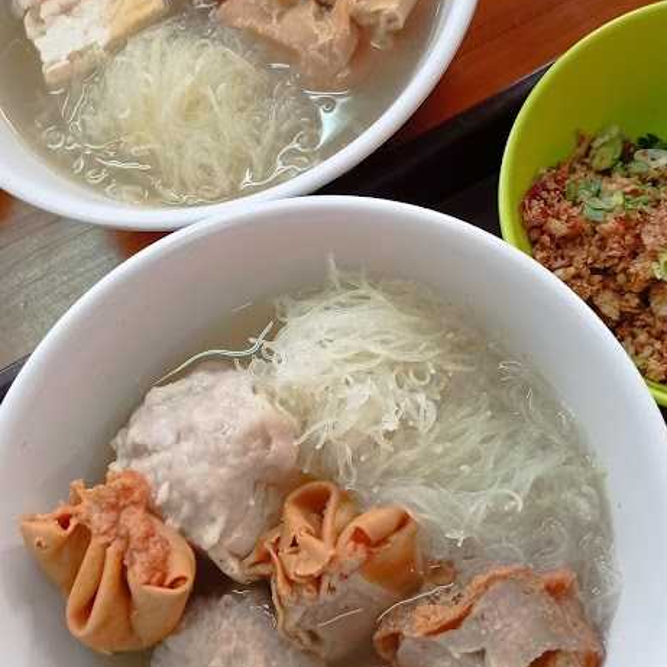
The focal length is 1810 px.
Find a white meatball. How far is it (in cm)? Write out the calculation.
Position in the image: (213, 460)
Edge pixels: (175, 381), (242, 579)
Span in pixels = √((242 − 175)² + (579 − 381)²) = 209 px
Real span ≈ 4.7 cm
Depth = focal length × real span ÷ span in pixels = 1810 × 4.7 ÷ 209 = 40.7 cm
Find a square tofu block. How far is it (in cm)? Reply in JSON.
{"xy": [86, 0], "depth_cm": 49.0}
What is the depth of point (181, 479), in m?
0.405
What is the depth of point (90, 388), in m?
0.415
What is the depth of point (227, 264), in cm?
41.4
